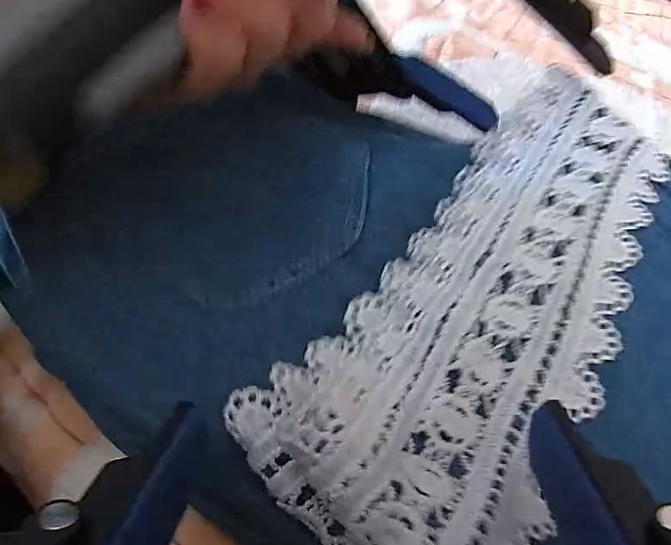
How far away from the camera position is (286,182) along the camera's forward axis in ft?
0.647

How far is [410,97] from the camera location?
0.223 meters

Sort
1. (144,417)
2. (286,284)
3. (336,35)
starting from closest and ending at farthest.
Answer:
(144,417), (286,284), (336,35)

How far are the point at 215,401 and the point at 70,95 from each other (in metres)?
0.089

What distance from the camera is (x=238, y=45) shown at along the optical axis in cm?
14.2

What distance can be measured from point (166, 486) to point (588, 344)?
0.118 m

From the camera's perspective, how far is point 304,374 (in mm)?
140

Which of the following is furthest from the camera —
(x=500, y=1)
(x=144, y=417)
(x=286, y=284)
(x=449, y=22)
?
(x=500, y=1)

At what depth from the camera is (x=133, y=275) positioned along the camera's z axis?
0.561 ft

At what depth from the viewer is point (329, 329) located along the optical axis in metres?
0.153

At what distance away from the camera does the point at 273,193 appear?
0.194 meters

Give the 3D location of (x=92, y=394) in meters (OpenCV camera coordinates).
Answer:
(-0.075, 0.037, 0.149)

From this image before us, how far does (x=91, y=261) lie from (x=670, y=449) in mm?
196

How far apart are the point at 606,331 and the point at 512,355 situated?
0.034 m

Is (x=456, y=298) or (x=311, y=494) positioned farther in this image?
(x=456, y=298)

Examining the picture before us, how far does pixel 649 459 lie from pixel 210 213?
6.47 inches

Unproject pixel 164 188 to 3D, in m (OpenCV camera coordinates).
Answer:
(-0.067, -0.033, 0.197)

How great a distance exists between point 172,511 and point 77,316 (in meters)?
0.096

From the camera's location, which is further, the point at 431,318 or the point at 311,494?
the point at 431,318

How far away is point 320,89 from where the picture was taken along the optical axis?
0.239 m

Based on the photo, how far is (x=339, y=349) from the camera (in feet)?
0.477

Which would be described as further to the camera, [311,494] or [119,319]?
[119,319]

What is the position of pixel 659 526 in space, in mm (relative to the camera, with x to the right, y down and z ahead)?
(49, 39, 63)
